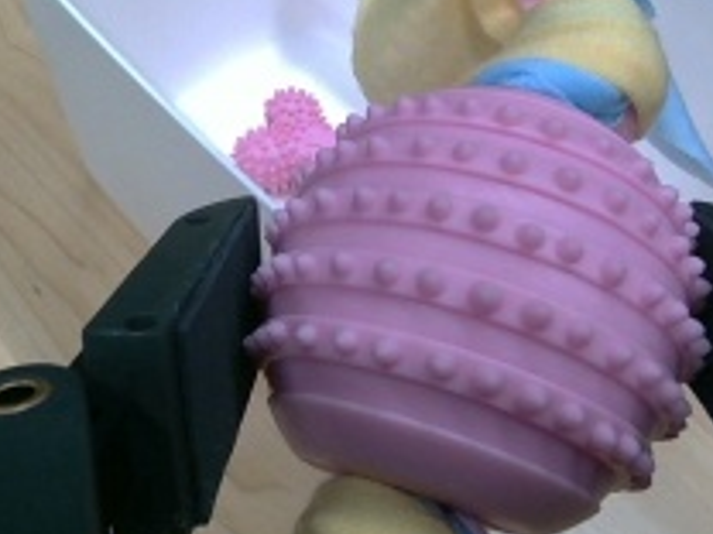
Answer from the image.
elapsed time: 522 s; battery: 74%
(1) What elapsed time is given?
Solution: 522 s
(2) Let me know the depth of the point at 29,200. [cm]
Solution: Depth: 35.8 centimeters.
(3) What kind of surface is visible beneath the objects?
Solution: A light wood-grain surface is visible.
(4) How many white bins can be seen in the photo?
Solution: There is one white bin.
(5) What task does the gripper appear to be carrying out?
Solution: Picking up or moving a toy
